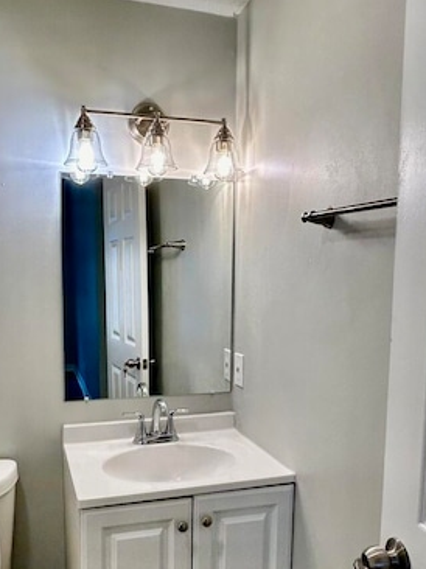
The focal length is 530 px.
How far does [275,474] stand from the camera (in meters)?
1.52

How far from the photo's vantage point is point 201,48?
1935 mm

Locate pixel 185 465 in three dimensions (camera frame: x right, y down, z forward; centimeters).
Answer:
(-10, 63, 176)

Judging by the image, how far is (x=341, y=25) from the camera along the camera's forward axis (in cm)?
137

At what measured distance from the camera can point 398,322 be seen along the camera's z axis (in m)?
0.91

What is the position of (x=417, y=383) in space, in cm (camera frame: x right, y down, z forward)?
(32, 16, 85)

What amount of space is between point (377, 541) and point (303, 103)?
114 centimetres

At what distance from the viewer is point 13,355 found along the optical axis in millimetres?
1705

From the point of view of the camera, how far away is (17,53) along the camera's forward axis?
1.72m

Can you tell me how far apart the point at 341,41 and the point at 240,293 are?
2.81ft

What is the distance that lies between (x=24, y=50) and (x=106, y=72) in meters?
0.27

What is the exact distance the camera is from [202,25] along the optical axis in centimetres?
194

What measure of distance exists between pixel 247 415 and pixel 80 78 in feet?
4.18

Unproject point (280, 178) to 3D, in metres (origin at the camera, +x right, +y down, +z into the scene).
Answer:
(0.19, -0.31, 1.66)

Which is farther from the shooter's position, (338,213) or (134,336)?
(134,336)

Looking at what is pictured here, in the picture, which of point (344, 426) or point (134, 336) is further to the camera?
point (134, 336)

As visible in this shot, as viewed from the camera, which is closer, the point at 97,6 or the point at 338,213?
the point at 338,213

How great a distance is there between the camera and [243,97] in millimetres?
1925

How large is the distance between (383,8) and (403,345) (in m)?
0.76

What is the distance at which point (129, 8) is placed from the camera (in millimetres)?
1847

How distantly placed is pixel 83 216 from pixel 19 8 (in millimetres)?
669
